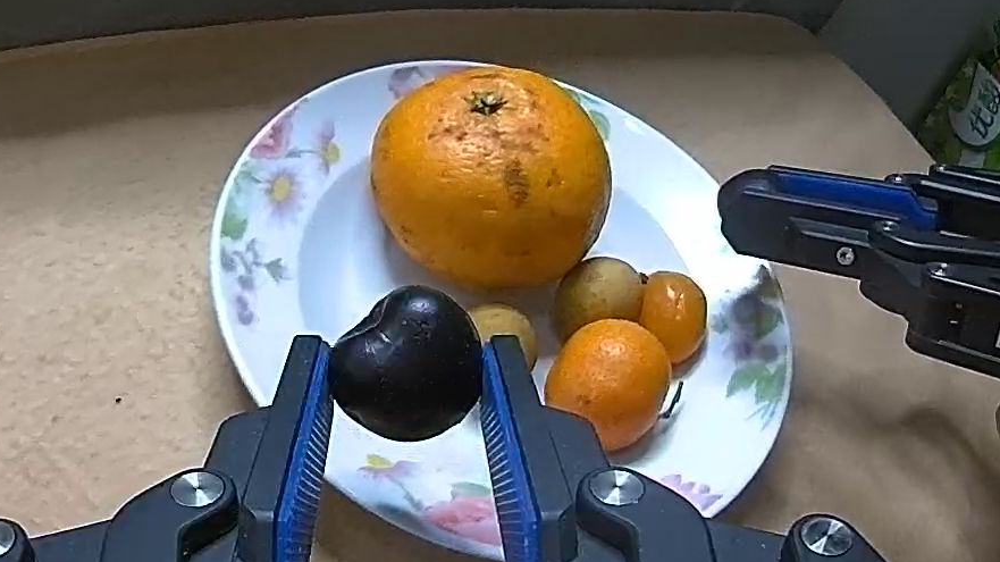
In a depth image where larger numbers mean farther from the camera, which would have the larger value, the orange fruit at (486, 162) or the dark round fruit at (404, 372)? the orange fruit
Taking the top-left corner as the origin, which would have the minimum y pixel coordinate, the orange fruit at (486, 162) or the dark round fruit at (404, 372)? the orange fruit
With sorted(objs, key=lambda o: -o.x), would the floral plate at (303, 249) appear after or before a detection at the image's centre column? after
